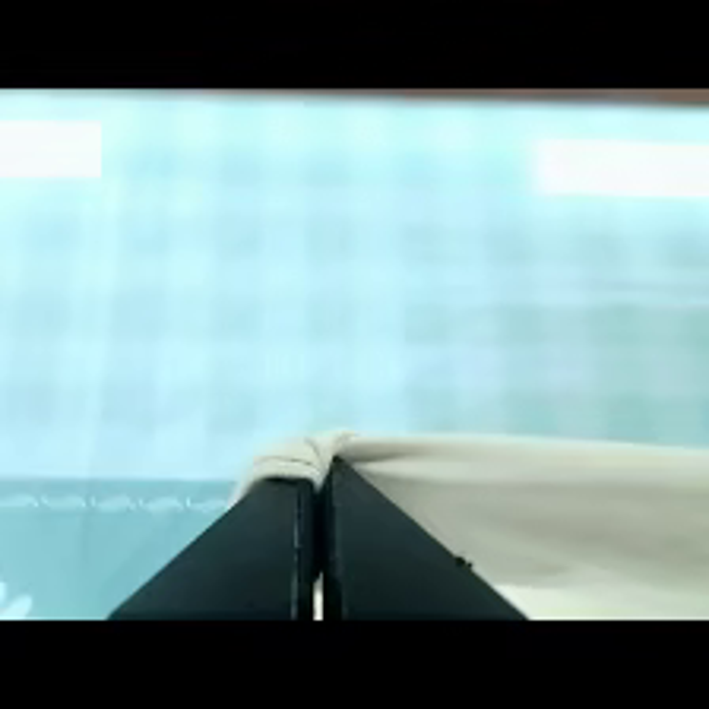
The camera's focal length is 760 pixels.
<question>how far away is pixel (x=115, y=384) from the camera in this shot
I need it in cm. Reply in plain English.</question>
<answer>The distance from the camera to pixel (x=115, y=384) is 58.4 cm.</answer>
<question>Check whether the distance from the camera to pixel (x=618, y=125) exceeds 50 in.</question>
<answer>no</answer>
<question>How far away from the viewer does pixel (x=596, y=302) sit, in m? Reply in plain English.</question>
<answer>Pixel (x=596, y=302) lies at roughly 0.625 m from the camera.</answer>
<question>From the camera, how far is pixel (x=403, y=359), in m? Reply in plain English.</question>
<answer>In camera coordinates, pixel (x=403, y=359) has a depth of 0.601 m.</answer>
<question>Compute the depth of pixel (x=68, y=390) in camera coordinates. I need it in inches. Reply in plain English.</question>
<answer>Pixel (x=68, y=390) is at a depth of 22.9 in.</answer>
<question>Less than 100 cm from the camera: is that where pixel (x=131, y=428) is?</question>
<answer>yes</answer>
